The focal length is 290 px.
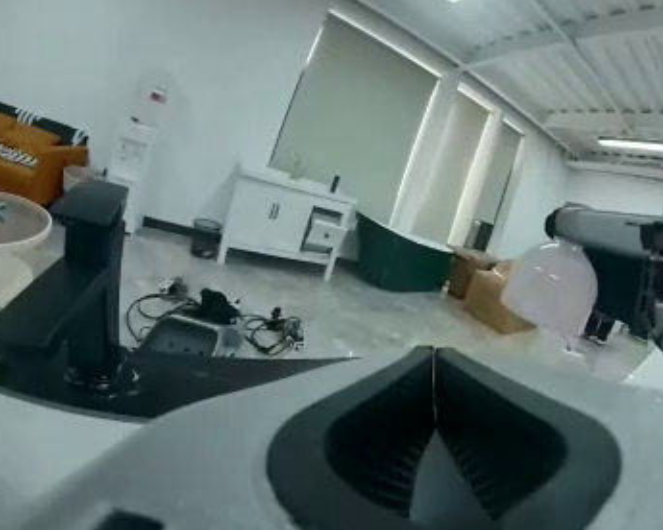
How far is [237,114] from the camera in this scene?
8.477 ft

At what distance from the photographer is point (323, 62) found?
259.1 centimetres

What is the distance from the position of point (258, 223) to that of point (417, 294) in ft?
5.76

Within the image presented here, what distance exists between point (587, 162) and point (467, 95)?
255.4 cm

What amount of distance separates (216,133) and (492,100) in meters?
3.47

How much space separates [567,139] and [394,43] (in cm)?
332.8

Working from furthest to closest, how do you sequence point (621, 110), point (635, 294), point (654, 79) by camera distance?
point (621, 110)
point (654, 79)
point (635, 294)

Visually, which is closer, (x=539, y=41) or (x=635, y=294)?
(x=635, y=294)

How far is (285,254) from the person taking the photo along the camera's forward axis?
2669 mm

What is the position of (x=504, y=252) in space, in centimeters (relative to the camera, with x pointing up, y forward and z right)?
(12.2, 407.2, 271.0)

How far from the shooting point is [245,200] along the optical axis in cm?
238.8

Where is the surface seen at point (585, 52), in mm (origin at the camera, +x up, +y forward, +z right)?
(1984, 1534, 2260)

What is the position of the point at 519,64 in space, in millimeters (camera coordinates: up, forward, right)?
(2279, 2287, 2007)

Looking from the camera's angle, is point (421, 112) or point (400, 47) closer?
point (400, 47)

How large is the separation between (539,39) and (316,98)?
2.31 m

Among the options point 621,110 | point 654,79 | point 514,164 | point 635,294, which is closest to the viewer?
point 635,294

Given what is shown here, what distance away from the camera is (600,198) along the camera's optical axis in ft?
10.88

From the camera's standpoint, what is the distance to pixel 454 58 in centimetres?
255.3

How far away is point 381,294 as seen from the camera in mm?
2862

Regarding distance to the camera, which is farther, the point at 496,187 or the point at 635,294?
the point at 496,187

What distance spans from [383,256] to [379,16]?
2.65 metres

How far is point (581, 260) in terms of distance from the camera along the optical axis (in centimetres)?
16.3

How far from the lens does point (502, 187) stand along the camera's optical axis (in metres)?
3.80
